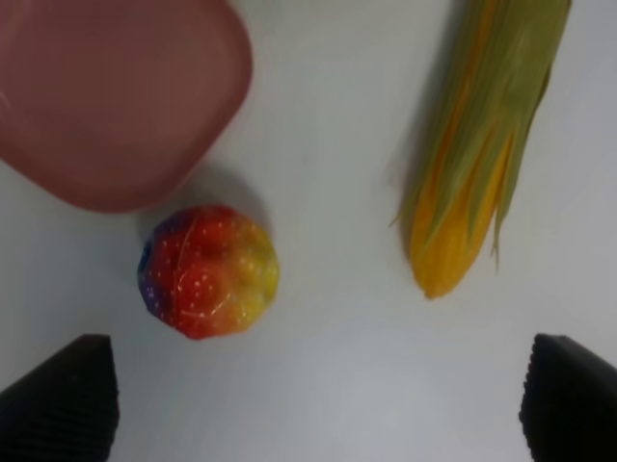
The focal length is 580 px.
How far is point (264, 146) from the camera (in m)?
0.288
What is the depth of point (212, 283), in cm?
25.4
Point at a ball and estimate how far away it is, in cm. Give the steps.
Pixel: (207, 270)
Edges: (152, 236), (267, 308)
Apparent size = sqrt((267 - 152)^2 + (308 - 236)^2) = 136 px
Real size ≈ 6.3 cm
Depth = focal length * real size / apparent size = 580 * 6.3 / 136 = 26.9 cm
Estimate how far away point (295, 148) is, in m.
0.286
